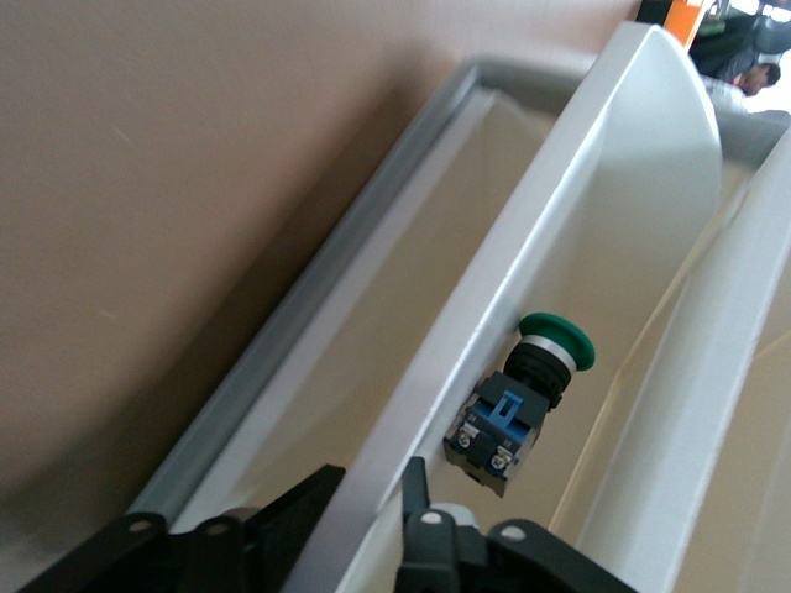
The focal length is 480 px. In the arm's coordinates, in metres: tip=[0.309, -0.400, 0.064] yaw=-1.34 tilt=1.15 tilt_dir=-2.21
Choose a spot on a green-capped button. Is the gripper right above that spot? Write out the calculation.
Green-capped button: at (548, 326)
Spot straight below the gripper: (257, 407)
Offset right in the picture ≈ 0.110 m
Offset up in the picture ≈ -0.014 m (measured parallel to the ground, though from here the point appears above the landing spot)
Picture right, in the arm's axes = (cos(yaw), sin(yaw)) = (cos(-1.34), sin(-1.34)) = (0.229, -0.973)
Picture up, in the arm's axes = (-sin(yaw), cos(yaw)) = (0.973, 0.229)
Move = offset right · picture right + offset up · picture up = 0.110 · (0.229, -0.973) + (-0.014) · (0.973, 0.229) = (0.012, -0.110) m
New position = tip + move = (0.309, -0.400) + (0.012, -0.110) = (0.321, -0.510) m
Distance to move = √(0.012² + (-0.110)²) = 0.111 m
Lined up (within 0.02 m)? 0.111 ≥ 0.02, so no
